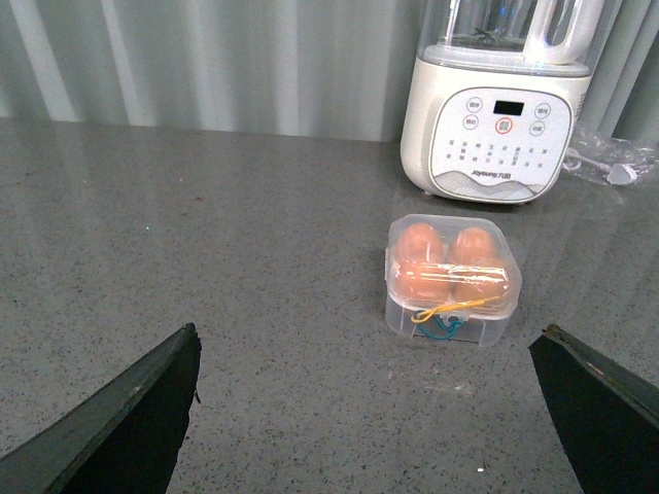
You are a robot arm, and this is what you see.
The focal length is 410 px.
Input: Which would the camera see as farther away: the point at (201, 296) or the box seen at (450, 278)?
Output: the point at (201, 296)
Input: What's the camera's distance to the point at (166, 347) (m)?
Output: roughly 0.09 m
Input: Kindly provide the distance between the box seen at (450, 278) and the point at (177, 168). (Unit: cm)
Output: roughly 45 cm
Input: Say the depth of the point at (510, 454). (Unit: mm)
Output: roughly 247 mm
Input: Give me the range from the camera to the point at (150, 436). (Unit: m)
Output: roughly 0.08 m
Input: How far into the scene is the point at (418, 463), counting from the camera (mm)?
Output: roughly 239 mm
